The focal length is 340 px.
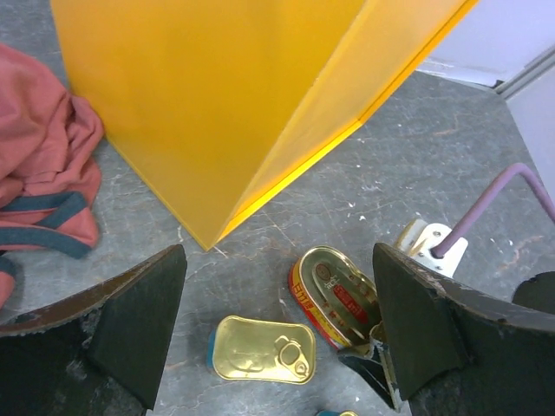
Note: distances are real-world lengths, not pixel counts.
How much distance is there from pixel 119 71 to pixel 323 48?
206 millimetres

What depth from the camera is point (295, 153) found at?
1.117 feet

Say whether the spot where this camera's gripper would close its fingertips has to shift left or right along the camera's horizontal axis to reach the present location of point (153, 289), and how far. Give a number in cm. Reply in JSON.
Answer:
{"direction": "left", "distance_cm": 4.1}

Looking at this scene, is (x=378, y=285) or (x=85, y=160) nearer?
(x=378, y=285)

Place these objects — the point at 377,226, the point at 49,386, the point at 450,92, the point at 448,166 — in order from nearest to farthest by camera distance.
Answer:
the point at 49,386 → the point at 377,226 → the point at 448,166 → the point at 450,92

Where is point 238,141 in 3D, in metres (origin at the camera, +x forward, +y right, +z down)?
(0.225, -0.030, -0.044)

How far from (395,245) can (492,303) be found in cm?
17.0

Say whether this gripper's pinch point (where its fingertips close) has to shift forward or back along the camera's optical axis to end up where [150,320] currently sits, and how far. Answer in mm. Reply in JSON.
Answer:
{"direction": "back", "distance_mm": 40}

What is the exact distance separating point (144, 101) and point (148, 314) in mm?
220

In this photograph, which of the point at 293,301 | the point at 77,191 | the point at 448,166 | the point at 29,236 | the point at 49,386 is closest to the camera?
the point at 49,386

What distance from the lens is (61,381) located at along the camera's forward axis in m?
0.07

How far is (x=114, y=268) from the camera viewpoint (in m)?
0.34

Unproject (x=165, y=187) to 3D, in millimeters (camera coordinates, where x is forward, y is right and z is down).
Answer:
(357, -124, -21)

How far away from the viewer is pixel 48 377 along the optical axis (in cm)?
6.3

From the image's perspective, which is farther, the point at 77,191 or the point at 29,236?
the point at 77,191

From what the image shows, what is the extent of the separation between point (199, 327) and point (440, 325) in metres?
0.31

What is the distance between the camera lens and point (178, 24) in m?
0.20

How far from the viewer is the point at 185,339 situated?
34.0 centimetres

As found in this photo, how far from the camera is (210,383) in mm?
333

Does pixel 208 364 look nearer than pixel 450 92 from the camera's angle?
Yes

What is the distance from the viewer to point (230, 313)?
36.8 centimetres

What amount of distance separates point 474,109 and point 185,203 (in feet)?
2.27

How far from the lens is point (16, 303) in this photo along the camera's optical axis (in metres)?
0.30

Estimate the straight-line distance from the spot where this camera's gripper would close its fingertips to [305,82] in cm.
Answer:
8.0

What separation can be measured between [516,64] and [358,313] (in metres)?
0.78

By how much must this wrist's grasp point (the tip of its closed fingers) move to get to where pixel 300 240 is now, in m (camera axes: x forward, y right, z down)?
(0.290, 0.025, 0.024)

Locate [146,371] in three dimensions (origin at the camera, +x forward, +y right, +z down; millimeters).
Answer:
(106, -43, 52)
